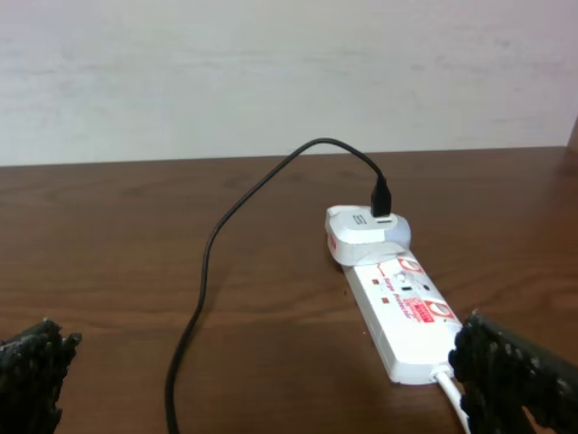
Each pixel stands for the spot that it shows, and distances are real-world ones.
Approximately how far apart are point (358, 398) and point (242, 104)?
1.433 ft

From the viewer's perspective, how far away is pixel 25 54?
19.27 inches

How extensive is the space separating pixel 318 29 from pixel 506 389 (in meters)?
0.55

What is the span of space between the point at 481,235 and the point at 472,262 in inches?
2.10

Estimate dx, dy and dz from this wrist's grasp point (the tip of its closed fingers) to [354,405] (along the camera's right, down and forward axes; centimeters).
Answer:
(5.2, 9.1, 17.1)

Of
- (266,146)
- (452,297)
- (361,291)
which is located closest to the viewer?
(361,291)

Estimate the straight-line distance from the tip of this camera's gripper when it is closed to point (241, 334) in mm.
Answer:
228

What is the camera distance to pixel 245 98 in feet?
1.88

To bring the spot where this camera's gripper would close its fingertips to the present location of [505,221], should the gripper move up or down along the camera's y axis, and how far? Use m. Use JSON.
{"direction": "up", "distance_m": 0.030}

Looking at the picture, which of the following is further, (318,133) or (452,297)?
(318,133)

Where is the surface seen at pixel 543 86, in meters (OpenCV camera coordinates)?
(0.387, -0.200, 0.632)

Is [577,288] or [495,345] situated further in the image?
[577,288]

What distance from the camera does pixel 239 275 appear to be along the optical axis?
37.5 cm

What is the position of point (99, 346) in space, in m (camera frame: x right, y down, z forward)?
(-0.150, 0.102, 0.295)

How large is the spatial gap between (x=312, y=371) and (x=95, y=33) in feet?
1.62

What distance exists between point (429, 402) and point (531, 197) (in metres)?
0.36

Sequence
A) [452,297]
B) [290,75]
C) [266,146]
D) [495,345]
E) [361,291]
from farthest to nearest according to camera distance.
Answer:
[266,146], [290,75], [452,297], [361,291], [495,345]

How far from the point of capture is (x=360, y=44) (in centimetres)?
55.8

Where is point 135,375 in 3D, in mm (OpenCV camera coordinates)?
(-113, 116, 276)

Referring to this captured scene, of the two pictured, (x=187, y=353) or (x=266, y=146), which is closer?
(x=187, y=353)

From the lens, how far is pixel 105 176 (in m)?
0.55

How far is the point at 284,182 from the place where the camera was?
54.5 cm

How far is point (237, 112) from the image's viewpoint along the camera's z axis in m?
0.58

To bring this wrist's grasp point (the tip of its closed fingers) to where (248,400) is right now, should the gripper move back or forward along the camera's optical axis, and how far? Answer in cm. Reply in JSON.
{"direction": "forward", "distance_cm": 16.9}

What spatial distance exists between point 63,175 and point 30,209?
0.10 metres

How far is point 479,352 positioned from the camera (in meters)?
0.09

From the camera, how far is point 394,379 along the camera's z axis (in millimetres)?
281
